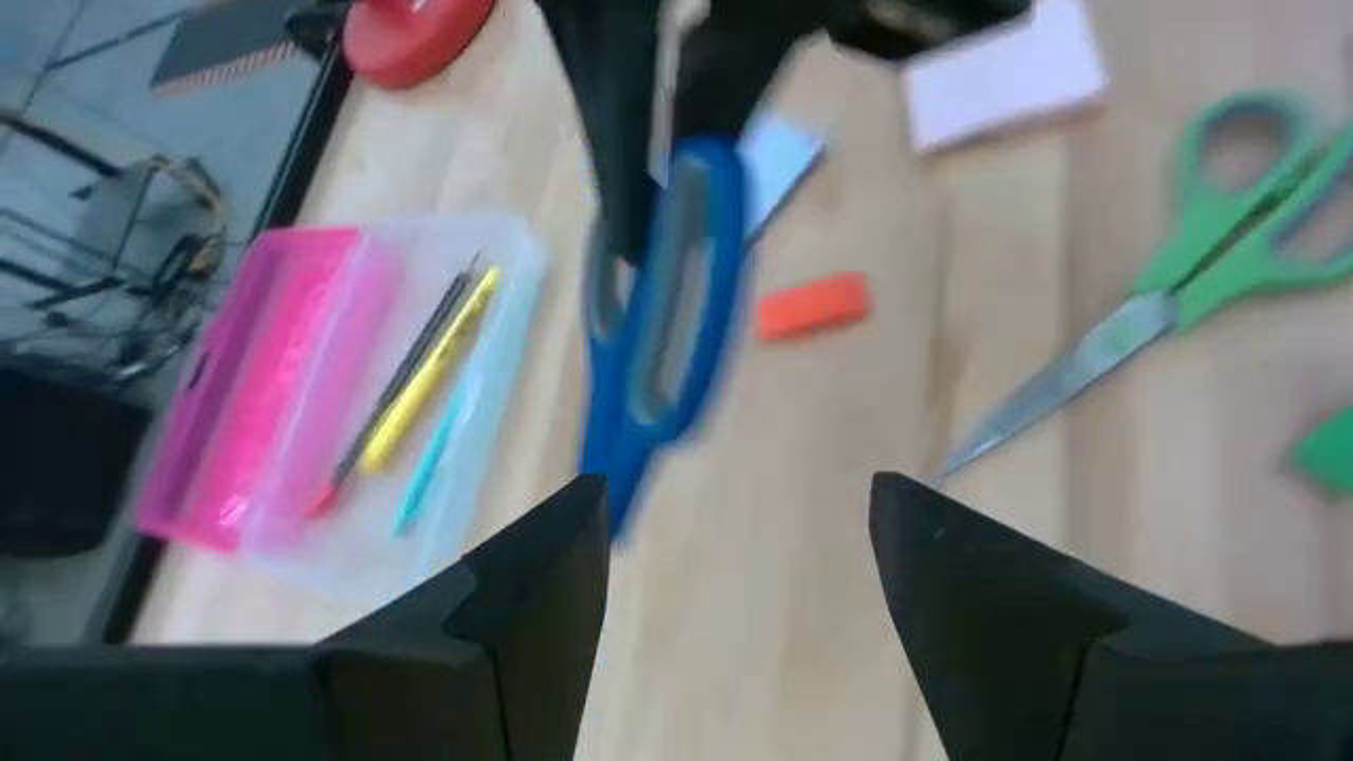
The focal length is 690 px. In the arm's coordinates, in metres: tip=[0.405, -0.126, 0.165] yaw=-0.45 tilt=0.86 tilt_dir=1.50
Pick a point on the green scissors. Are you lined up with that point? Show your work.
Green scissors: at (1218, 263)
Where the gripper would land, going straight down: (893, 615)
Error right in the image ≈ 0.128 m
Error up in the image ≈ 0.112 m
Image right, in the arm's axes = (cos(yaw), sin(yaw)) = (cos(-0.45), sin(-0.45)) = (0.900, -0.435)
Image up, in the arm's axes = (-sin(yaw), cos(yaw)) = (0.435, 0.900)
Move = error right × image right + error up × image up = 0.128 × (0.900, -0.435) + 0.112 × (0.435, 0.900) = (0.164, 0.045) m
Target = tip + move = (0.405, -0.126) + (0.164, 0.045) = (0.569, -0.081) m
Distance to move = √(0.164² + 0.045²) = 0.170 m
Lined up (within 0.02 m)? 0.170 ≥ 0.02, so no
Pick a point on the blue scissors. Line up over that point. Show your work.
Blue scissors: at (645, 337)
Where the gripper would land, going straight down: (893, 615)
Error right in the image ≈ -0.028 m
Error up in the image ≈ 0.047 m
Image right, in the arm's axes = (cos(yaw), sin(yaw)) = (cos(-0.45), sin(-0.45)) = (0.900, -0.435)
Image up, in the arm's axes = (-sin(yaw), cos(yaw)) = (0.435, 0.900)
Move = error right × image right + error up × image up = -0.028 × (0.900, -0.435) + 0.047 × (0.435, 0.900) = (-0.005, 0.054) m
Target = tip + move = (0.405, -0.126) + (-0.005, 0.054) = (0.400, -0.072) m
Distance to move = √((-0.005)² + 0.054²) = 0.054 m
Lined up before the move (within 0.02 m)? 0.054 ≥ 0.02, so no
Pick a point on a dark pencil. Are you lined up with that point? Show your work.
Dark pencil: at (453, 294)
Where the gripper would land, going straight down: (893, 615)
Error right in the image ≈ -0.232 m
Error up in the image ≈ 0.192 m
Image right, in the arm's axes = (cos(yaw), sin(yaw)) = (cos(-0.45), sin(-0.45)) = (0.900, -0.435)
Image up, in the arm's axes = (-sin(yaw), cos(yaw)) = (0.435, 0.900)
Move = error right × image right + error up × image up = -0.232 × (0.900, -0.435) + 0.192 × (0.435, 0.900) = (-0.125, 0.274) m
Target = tip + move = (0.405, -0.126) + (-0.125, 0.274) = (0.280, 0.148) m
Distance to move = √((-0.125)² + 0.274²) = 0.301 m
Lined up (within 0.02 m)? 0.301 ≥ 0.02, so no
